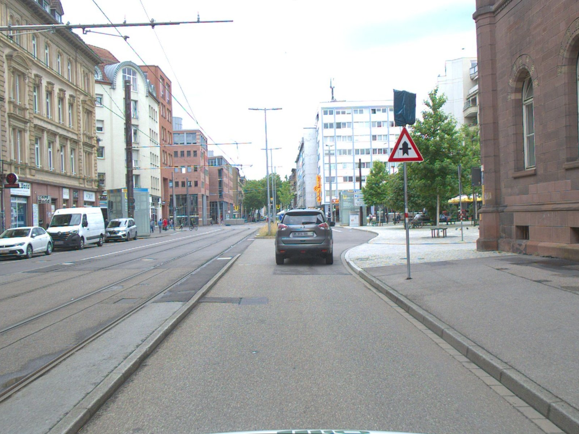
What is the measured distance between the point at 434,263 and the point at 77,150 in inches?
1574

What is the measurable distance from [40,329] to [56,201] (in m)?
38.3

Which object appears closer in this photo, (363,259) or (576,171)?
(576,171)

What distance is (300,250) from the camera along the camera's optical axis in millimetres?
17258

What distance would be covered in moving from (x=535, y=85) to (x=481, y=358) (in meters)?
11.5

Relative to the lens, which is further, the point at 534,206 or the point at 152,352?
the point at 534,206

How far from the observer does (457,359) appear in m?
6.41

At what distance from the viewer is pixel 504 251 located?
56.7 ft

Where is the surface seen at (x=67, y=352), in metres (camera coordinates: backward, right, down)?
(-6.58, -2.49, 1.45)

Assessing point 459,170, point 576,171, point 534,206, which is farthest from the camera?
point 459,170

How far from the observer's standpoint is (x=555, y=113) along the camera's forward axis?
14574 millimetres

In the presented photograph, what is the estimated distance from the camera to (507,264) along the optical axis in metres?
13.2

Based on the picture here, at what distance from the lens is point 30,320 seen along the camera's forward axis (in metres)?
8.87

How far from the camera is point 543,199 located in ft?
50.4

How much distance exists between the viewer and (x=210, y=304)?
10.3 metres

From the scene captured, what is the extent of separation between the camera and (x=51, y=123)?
42.9 m

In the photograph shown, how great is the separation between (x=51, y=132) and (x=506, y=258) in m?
36.5

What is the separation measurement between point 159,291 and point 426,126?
23.0 meters

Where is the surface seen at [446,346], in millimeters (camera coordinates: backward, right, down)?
(-6993, 1878, 1481)

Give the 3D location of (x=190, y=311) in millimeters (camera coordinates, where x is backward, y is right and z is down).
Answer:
(-9416, -1587, 1448)

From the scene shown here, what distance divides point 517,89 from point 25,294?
14098mm

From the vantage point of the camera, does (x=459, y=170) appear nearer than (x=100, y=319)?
No

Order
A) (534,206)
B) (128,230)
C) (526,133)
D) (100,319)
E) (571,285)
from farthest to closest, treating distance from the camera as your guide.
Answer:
(128,230) > (526,133) > (534,206) > (571,285) > (100,319)
